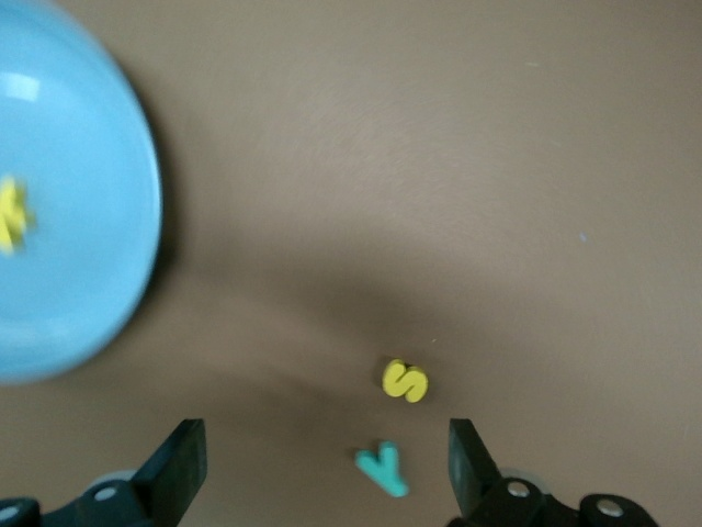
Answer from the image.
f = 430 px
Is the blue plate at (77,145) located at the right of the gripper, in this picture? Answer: No
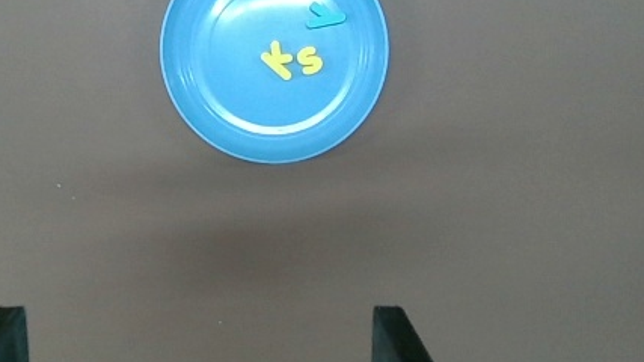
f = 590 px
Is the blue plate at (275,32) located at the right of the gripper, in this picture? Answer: Yes
